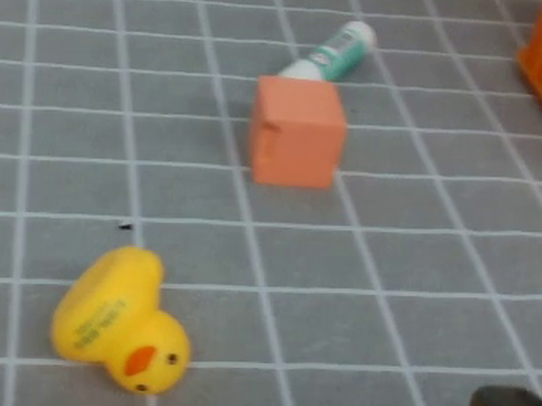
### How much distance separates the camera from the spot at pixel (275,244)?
16 in or so.

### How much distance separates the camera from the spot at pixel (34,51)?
19 in or so.

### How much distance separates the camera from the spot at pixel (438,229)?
17 in or so.

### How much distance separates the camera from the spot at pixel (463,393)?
14 in or so.

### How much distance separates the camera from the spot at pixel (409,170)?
18 in or so.

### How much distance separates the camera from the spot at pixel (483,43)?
23 in or so.

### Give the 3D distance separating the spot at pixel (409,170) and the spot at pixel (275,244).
About 4 in, straight-line.

